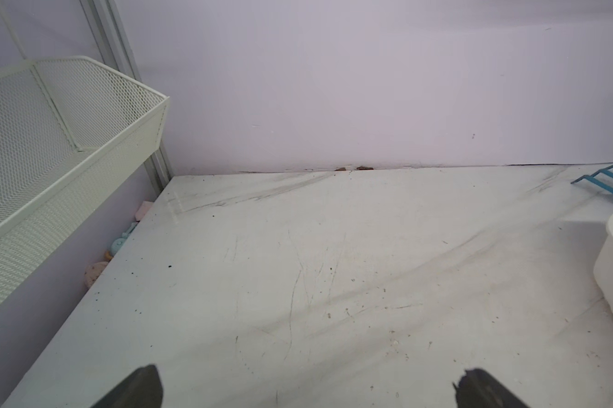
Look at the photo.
tool tip to the white storage box seen at (x=8, y=150): 0.375 m.
